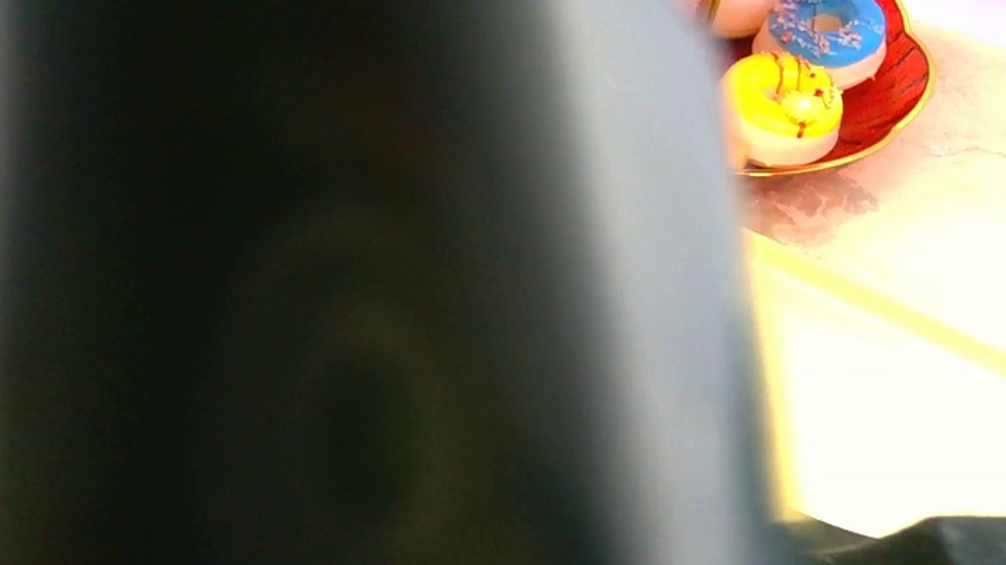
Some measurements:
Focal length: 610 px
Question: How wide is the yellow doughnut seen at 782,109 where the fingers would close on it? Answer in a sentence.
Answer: Width-wise, the yellow doughnut seen at 782,109 comes in at 2.2 inches.

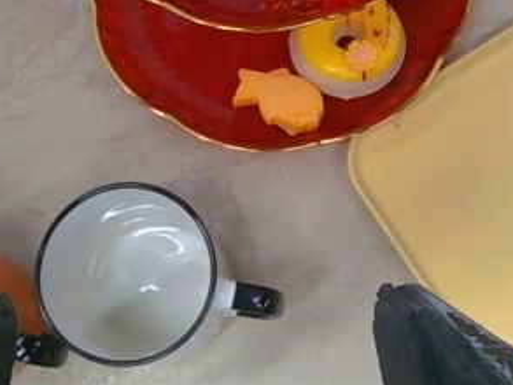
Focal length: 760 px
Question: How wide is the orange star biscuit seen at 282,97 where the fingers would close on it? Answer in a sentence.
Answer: Width-wise, the orange star biscuit seen at 282,97 comes in at 1.4 inches.

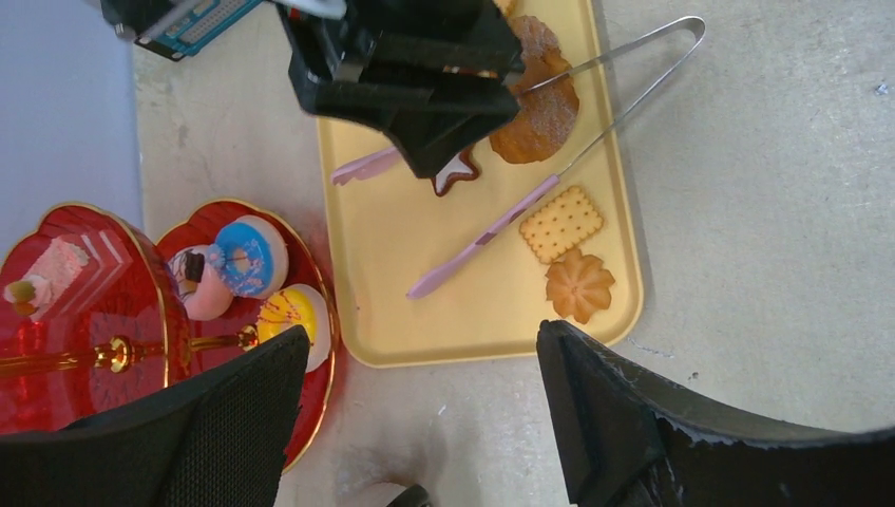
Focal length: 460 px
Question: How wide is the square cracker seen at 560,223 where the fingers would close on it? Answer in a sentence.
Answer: Width-wise, the square cracker seen at 560,223 comes in at 1.3 inches.

